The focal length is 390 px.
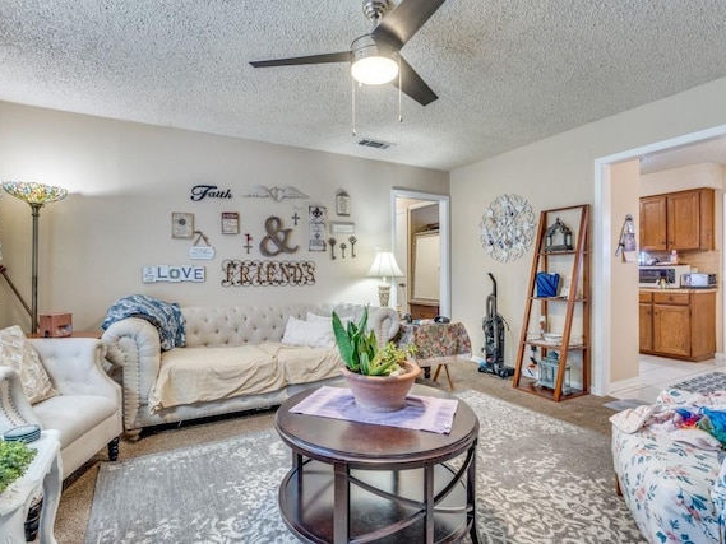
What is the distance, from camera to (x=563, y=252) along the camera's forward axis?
12.5ft

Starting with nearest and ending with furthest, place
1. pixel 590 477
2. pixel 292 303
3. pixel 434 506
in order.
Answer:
pixel 434 506
pixel 590 477
pixel 292 303

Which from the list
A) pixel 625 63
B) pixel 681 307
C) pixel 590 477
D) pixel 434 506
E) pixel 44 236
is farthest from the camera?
pixel 681 307

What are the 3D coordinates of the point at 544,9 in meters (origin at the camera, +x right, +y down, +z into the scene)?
(0.96, -1.39, 2.09)

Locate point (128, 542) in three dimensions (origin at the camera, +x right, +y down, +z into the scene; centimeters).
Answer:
(-101, 116, 163)

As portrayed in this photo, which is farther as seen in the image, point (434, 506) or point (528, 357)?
point (528, 357)

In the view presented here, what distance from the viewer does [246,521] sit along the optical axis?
1779 millimetres

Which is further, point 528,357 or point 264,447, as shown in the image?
point 528,357

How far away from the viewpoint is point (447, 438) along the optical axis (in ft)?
4.73

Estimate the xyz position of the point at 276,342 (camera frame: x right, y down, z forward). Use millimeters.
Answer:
(-851, 683, 3759)

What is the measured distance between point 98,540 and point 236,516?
568 mm

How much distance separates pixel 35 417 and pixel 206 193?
2.53 m

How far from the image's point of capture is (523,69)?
106 inches

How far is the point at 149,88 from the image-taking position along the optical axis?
2835 mm

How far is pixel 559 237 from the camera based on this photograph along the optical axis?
4011 mm

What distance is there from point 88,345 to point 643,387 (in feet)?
15.8

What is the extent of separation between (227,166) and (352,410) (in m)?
3.05

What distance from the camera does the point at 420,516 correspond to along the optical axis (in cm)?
141

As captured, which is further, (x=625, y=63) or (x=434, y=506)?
(x=625, y=63)

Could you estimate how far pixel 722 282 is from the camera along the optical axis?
5335mm

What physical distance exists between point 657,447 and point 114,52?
11.7ft

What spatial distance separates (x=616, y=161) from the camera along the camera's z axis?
11.6 feet

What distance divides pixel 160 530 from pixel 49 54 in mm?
2825
